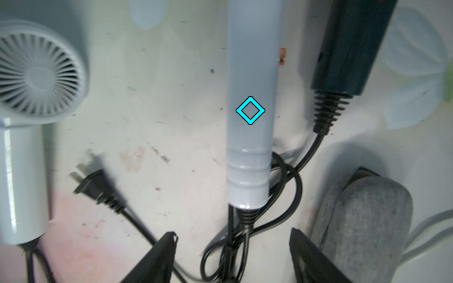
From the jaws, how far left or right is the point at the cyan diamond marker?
right 0.014 m
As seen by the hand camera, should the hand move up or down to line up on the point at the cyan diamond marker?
up
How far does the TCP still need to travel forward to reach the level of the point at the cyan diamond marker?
0.039 m
